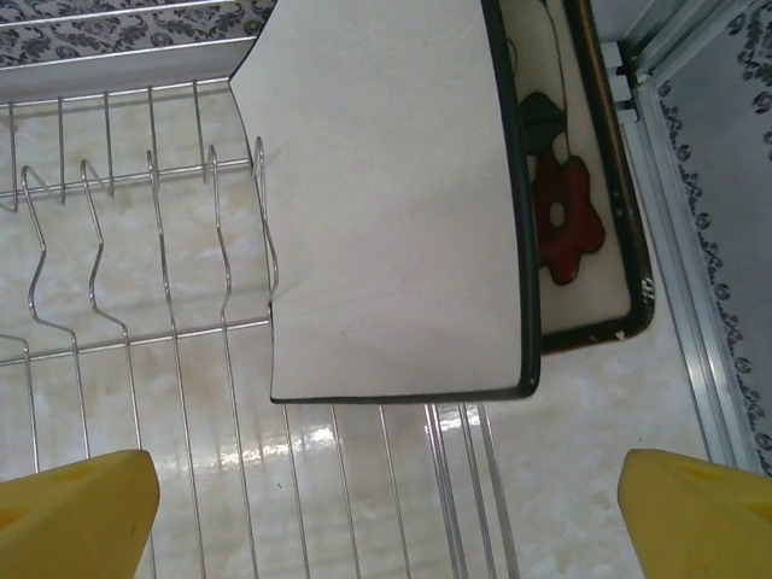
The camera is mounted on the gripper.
The dish rack at (135, 344) sits on which side of the fingers, left or right?
left
How far does the camera sit from the dish rack at (135, 344)? No need to be exact.
32 centimetres
